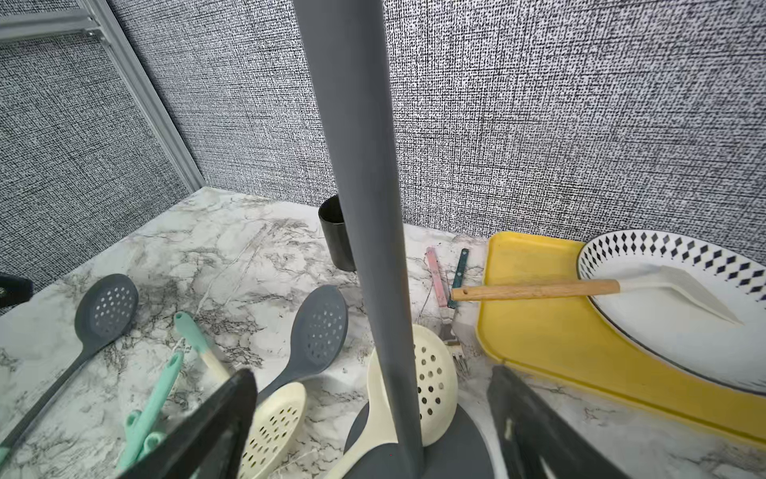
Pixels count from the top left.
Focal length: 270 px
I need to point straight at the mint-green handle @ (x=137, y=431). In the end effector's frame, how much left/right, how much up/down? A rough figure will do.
Shift 25 cm to the left and 21 cm down.

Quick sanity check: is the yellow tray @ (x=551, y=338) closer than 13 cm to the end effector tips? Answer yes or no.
No

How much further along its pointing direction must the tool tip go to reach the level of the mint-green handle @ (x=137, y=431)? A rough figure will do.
Roughly 10 cm ahead of the tips.

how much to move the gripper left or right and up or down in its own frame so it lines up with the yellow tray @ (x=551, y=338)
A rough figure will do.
The in-plane displacement from the gripper axis to the yellow tray @ (x=551, y=338) amounts to 21 cm to the right and 16 cm down.

